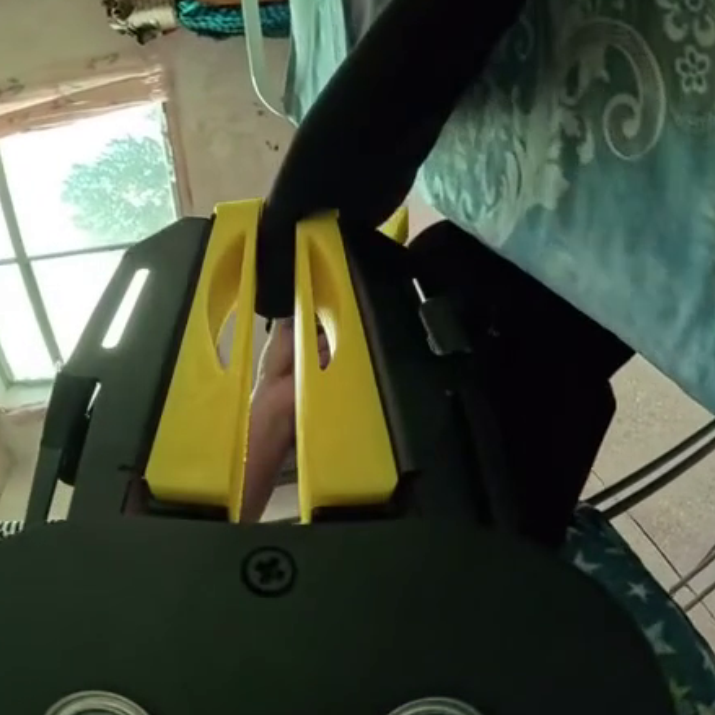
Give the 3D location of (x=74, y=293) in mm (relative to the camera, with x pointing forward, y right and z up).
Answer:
(3725, -2656, 477)

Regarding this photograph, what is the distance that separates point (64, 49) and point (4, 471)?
14.964 ft

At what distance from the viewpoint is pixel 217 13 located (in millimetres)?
2022

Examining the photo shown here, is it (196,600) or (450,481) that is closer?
(196,600)

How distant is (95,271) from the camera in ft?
11.905

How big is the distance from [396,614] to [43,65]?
12.425 feet

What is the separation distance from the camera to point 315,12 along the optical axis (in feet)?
2.241

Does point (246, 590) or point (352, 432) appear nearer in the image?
point (246, 590)

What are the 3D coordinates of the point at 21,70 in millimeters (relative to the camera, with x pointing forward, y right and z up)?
(2240, -2459, 1990)

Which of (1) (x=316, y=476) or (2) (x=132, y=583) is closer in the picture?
(2) (x=132, y=583)

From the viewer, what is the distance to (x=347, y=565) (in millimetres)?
56

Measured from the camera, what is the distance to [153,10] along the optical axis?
177.0cm

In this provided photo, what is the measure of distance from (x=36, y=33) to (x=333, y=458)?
378.1 centimetres

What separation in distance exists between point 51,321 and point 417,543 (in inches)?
189.88

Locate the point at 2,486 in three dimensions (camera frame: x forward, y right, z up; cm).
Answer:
(415.4, -382.4, -175.4)

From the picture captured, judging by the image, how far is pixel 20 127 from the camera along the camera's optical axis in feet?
8.175

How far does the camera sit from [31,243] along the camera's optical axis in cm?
328.7

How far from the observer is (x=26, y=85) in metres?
2.321

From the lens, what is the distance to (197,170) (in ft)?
10.551

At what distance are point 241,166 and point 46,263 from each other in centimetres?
207.1

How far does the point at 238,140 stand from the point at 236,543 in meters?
3.643
